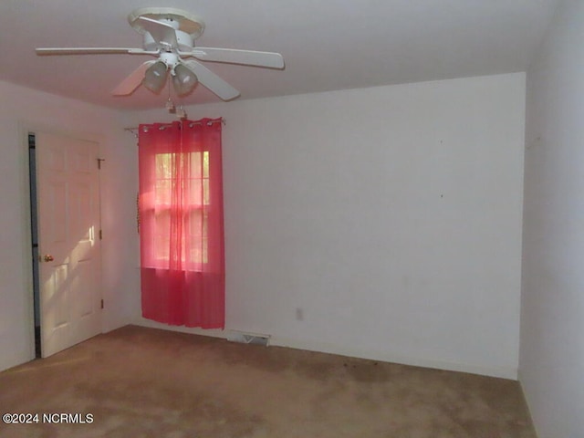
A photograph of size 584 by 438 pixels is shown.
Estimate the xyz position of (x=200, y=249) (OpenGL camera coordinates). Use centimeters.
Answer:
(-93, -31, -401)

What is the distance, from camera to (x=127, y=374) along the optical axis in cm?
324

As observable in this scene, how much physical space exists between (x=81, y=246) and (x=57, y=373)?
122 cm

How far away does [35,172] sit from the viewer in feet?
11.6

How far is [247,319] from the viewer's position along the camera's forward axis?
13.2 feet

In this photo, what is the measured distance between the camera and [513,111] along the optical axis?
305 centimetres

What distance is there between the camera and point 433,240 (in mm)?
3320

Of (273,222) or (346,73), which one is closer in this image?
(346,73)

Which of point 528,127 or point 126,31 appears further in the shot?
point 528,127

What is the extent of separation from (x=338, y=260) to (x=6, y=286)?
2837mm

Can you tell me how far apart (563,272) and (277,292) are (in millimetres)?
2517

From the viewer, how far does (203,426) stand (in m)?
2.51

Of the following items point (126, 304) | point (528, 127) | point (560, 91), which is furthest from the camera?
point (126, 304)

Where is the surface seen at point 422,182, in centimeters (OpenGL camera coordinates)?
(110, 30, -334)

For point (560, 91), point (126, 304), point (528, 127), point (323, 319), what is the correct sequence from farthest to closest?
point (126, 304), point (323, 319), point (528, 127), point (560, 91)

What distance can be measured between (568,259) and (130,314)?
427cm

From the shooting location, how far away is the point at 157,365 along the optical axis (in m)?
3.42

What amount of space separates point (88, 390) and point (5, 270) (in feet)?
4.11

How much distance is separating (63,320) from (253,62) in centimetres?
318

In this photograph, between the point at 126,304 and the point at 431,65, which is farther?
the point at 126,304

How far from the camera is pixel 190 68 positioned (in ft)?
6.54

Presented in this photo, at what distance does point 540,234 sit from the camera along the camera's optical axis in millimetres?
2404

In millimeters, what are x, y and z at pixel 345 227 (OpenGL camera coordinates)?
(488, -79, -3613)
